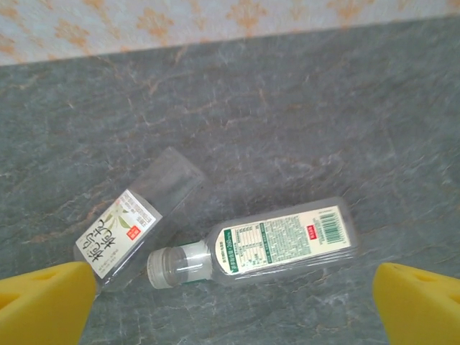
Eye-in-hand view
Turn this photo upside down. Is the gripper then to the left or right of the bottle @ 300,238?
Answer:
Right
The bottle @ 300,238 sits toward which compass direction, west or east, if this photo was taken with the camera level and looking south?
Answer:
West
